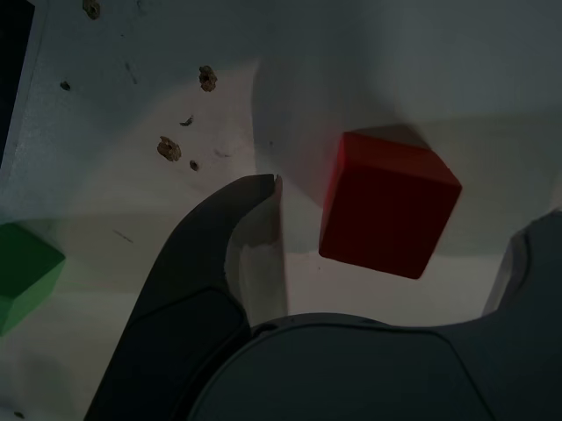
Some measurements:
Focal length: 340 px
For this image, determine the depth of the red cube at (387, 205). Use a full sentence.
The distance between the lens and the red cube at (387, 205) is 11.5 cm.
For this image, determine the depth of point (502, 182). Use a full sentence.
The distance between the lens and point (502, 182) is 14.5 cm.
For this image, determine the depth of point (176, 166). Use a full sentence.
The distance between the lens and point (176, 166) is 16.8 cm.
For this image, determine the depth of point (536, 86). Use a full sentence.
The distance between the lens and point (536, 86) is 12.7 cm.
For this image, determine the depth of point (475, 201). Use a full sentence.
The distance between the lens and point (475, 201) is 15.1 cm.
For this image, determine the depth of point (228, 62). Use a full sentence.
The distance between the lens and point (228, 62) is 14.2 cm.
